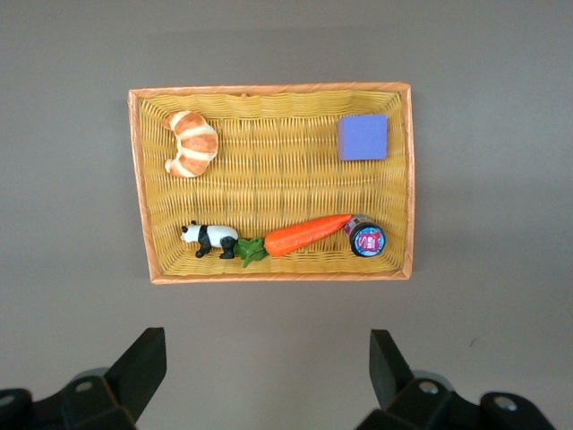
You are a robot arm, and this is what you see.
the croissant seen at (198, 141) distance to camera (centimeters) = 50.0
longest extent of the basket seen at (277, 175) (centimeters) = 39.8
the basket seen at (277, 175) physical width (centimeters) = 27.8
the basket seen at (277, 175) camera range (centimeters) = 55.6
